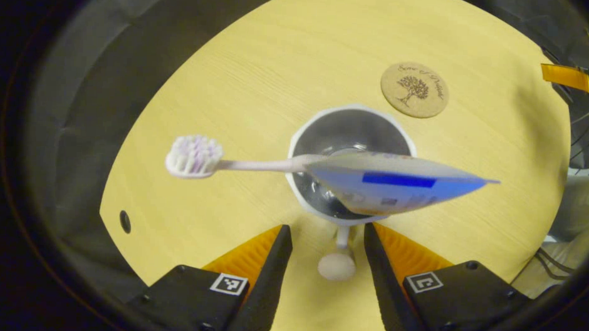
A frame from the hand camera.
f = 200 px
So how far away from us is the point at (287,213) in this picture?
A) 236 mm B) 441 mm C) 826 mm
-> A) 236 mm
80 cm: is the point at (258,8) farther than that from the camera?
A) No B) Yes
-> A) No
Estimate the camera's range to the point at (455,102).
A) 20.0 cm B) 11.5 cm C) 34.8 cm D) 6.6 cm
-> A) 20.0 cm
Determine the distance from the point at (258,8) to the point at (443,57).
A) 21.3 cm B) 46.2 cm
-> B) 46.2 cm
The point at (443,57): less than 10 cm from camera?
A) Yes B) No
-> B) No
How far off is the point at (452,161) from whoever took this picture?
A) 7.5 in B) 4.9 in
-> A) 7.5 in
